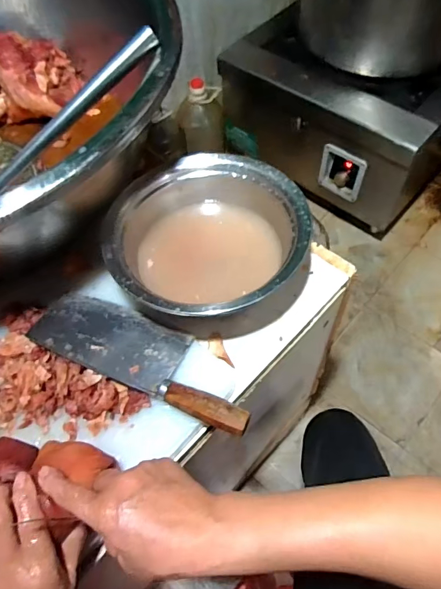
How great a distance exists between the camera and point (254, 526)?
324 mm

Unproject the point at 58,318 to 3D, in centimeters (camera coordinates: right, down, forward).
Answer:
(-20.2, 3.0, 53.8)

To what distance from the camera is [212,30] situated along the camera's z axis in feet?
4.724

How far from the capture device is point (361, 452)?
661 mm

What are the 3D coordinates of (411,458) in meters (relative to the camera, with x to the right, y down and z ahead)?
(0.486, 0.416, 1.099)

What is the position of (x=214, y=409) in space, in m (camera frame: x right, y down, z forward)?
(-0.006, 0.121, 0.453)

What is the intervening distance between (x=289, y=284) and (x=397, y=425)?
0.753 m

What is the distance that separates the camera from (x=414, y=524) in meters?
0.297

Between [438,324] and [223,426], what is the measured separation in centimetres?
104.7

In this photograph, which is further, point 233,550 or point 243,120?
point 243,120

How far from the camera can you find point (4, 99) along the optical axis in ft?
2.414

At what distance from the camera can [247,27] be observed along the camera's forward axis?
1520 millimetres

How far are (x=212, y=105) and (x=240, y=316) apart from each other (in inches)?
42.99

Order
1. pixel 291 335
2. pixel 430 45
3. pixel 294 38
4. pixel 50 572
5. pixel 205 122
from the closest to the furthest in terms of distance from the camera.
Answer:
pixel 50 572 < pixel 291 335 < pixel 430 45 < pixel 294 38 < pixel 205 122

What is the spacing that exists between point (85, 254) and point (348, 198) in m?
0.989

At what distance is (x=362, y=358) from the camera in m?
1.239

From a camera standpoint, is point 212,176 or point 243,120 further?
point 243,120

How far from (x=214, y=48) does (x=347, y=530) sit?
5.149ft

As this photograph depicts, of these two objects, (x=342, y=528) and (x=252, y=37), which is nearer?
(x=342, y=528)

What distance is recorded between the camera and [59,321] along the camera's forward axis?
1.755ft

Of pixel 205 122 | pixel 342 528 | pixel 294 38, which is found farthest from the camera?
pixel 205 122

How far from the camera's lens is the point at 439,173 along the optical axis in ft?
5.245

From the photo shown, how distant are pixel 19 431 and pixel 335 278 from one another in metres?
0.439
